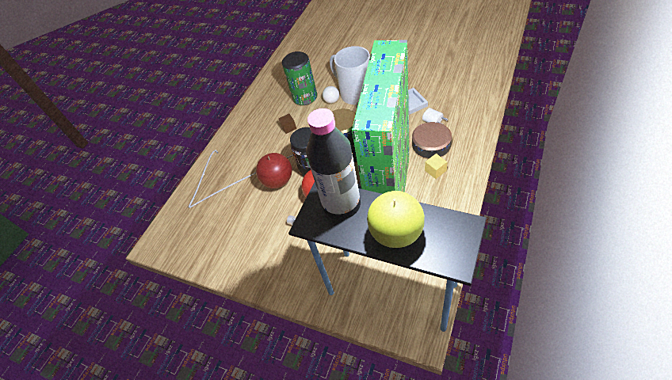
From where the picture was taken, the box at (383, 119) is about 60.2 centimetres away.
Weighing the can at (299, 77) against point (197, 103) for camera distance, the nearer is the can at (299, 77).
Taking depth into account, point (268, 365) and the can at (299, 77) are 109.3 centimetres apart.
The direct distance between the charger at (433, 115) and the box at (383, 119) works out to 40.8 centimetres.
